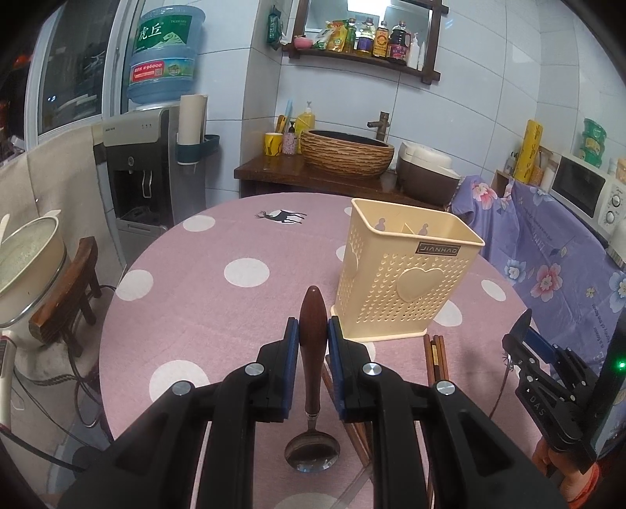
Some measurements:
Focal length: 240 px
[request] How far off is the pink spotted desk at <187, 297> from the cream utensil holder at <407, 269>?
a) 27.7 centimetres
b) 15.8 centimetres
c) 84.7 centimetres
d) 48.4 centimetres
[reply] a
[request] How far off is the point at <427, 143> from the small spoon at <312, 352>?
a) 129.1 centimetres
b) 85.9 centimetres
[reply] a
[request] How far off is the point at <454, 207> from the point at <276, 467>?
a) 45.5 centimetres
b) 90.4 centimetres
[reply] b
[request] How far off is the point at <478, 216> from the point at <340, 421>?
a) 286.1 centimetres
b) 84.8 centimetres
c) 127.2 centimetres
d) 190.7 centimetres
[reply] b
